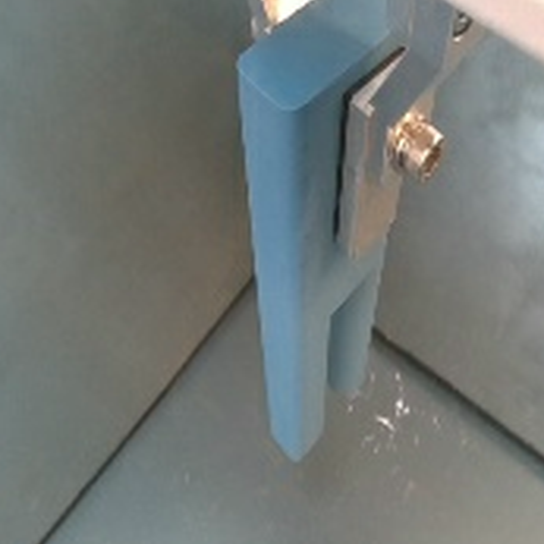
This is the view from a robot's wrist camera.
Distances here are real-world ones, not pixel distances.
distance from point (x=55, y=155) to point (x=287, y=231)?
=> ~21.8 centimetres.
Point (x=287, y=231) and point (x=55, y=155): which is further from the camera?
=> Point (x=55, y=155).
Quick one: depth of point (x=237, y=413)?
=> ~34.1 centimetres.
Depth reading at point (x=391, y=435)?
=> ~32.9 centimetres.
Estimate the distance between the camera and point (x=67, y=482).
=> ~30.7 centimetres.
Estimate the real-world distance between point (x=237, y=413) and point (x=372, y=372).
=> ~9.9 centimetres.
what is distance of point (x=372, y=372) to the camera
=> ~35.2 centimetres.
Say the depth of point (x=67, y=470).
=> ~30.8 centimetres.
